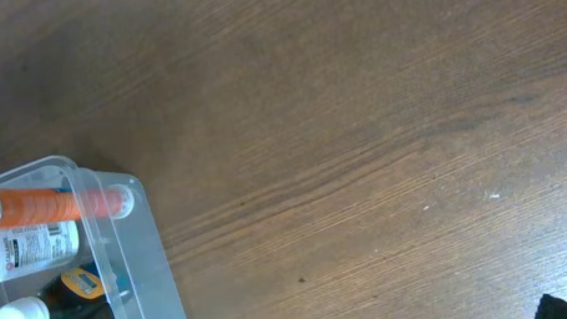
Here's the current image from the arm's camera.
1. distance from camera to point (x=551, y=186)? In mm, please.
315
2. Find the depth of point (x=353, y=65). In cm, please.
35.9
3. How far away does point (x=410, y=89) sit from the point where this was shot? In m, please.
0.346
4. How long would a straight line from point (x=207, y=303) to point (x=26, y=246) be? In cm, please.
16.2
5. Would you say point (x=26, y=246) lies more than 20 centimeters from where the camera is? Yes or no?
yes
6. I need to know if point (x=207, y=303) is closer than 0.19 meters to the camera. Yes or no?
no
